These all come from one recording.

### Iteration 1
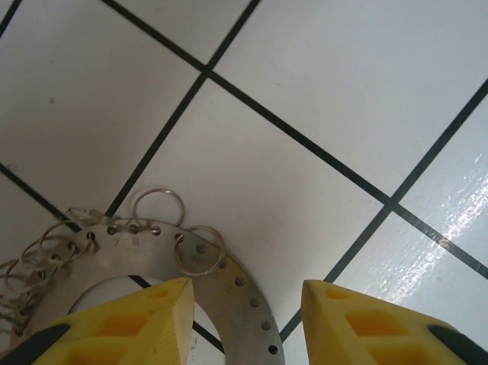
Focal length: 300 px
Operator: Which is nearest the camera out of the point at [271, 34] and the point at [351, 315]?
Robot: point at [351, 315]
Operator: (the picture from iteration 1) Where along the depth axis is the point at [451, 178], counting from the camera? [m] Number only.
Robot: 0.124
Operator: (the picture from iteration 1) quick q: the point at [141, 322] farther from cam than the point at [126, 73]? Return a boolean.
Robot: False

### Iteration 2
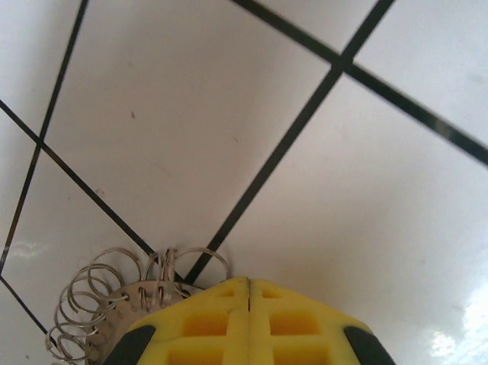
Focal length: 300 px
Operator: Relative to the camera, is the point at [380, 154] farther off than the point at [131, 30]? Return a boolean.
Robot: False

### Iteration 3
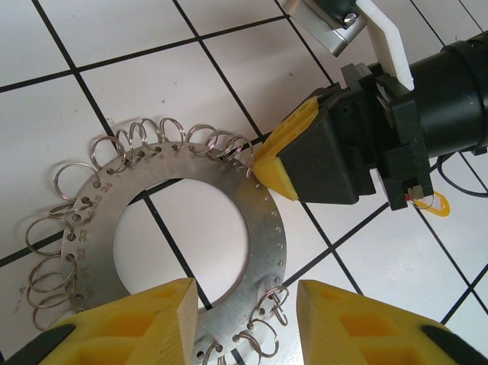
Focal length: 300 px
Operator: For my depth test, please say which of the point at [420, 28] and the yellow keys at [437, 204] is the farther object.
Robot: point at [420, 28]
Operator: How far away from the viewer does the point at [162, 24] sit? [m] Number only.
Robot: 0.242
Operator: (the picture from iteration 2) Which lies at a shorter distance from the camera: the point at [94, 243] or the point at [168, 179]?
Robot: point at [168, 179]
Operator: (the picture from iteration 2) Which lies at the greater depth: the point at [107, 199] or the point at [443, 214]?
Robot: point at [107, 199]
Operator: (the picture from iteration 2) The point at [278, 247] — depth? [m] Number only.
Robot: 0.103
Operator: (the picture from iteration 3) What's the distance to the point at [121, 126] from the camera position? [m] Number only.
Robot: 0.205
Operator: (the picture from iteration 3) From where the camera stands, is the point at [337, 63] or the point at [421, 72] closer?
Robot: point at [421, 72]
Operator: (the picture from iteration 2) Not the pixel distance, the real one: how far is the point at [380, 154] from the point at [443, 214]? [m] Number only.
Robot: 0.023
